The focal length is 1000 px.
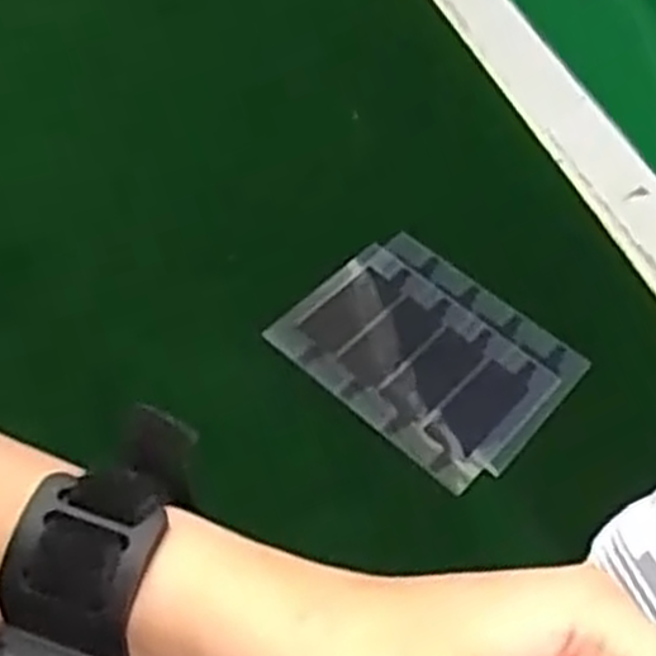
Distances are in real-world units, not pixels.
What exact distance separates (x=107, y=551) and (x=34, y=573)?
1.9cm

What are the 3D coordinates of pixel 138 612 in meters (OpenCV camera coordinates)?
(-0.045, 0.068, 0.250)

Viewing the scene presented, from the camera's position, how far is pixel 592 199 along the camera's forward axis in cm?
42.7

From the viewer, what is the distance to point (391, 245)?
40.4cm

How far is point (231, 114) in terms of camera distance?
726 mm

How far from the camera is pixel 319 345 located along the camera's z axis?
0.375 metres

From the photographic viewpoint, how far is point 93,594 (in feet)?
0.828

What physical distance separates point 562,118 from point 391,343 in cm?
16.0

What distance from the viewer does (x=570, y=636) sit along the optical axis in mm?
233

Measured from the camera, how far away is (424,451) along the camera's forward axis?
0.354 metres

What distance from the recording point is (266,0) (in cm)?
66.7

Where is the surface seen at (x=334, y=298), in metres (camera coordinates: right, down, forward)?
(0.003, -0.012, 0.387)

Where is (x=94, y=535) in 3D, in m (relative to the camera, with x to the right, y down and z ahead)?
(-0.057, 0.050, 0.255)

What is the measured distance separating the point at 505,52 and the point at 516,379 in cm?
20.2

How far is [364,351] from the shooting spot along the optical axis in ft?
1.226
